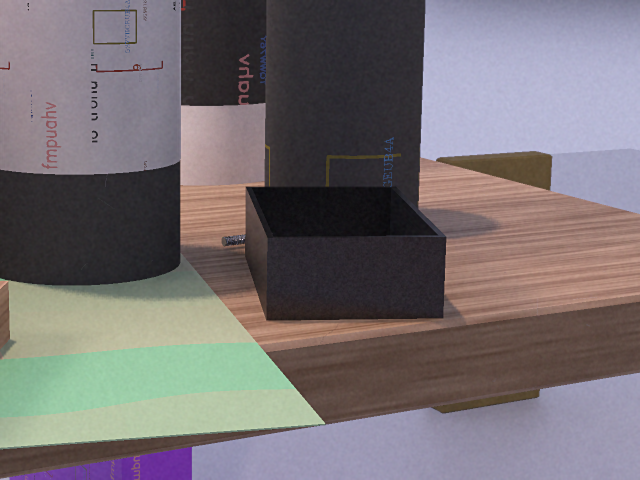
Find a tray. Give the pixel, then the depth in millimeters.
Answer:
(343, 262), 474 millimeters

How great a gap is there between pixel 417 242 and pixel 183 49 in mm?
272

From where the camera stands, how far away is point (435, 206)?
26.84 inches

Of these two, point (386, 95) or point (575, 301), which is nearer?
point (575, 301)

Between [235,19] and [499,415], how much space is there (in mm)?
2317

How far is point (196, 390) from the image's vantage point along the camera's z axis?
0.40m

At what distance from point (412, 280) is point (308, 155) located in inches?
5.35

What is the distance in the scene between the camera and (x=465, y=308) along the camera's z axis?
1.626ft

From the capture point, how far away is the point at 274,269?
0.47m

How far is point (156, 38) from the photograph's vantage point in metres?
0.51

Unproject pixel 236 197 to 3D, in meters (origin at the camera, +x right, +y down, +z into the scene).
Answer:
(-0.040, -0.020, 0.694)

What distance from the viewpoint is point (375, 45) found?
589 mm

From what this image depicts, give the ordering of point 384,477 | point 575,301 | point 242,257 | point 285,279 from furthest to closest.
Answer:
point 384,477 → point 242,257 → point 575,301 → point 285,279

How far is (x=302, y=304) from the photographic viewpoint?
0.47 m

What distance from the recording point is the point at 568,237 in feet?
2.02

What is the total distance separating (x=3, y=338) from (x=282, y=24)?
0.21 meters

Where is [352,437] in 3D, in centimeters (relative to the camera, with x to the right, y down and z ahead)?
(6.3, 38.2, 279.9)

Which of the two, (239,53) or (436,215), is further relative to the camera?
(239,53)
